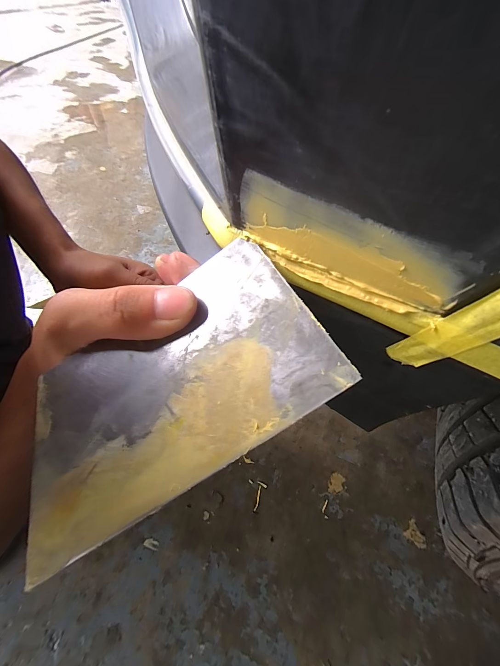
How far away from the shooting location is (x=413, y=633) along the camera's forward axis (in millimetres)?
353

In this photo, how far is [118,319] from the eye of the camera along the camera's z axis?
4.19 inches

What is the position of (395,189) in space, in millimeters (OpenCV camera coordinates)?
(38, -37, 72)

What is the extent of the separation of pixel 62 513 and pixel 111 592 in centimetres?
38.9

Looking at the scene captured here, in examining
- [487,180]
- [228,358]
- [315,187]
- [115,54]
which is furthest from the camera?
[115,54]

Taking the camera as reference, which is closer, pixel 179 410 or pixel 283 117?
pixel 283 117

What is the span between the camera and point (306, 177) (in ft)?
0.275

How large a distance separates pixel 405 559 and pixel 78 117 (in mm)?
1767

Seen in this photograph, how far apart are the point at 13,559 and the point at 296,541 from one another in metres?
0.382

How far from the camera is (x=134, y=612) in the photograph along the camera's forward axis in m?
0.352

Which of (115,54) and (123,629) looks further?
(115,54)

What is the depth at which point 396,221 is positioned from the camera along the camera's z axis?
3.09 inches

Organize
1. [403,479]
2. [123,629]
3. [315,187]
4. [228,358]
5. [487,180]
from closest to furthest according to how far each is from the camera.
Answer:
1. [487,180]
2. [315,187]
3. [228,358]
4. [123,629]
5. [403,479]

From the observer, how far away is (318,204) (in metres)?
0.088

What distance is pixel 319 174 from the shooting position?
0.266 ft

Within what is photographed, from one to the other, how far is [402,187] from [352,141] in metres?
0.017

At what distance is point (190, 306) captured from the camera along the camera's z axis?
0.358ft

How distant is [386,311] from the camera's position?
0.103 metres

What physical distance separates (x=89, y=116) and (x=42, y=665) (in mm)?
1661

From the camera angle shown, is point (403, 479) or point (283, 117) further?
point (403, 479)

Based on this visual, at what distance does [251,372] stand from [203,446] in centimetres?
3.1

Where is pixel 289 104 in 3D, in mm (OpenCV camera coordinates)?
(10, -59, 72)

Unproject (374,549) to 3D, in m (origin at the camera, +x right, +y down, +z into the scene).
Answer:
(0.181, 0.314, 0.404)
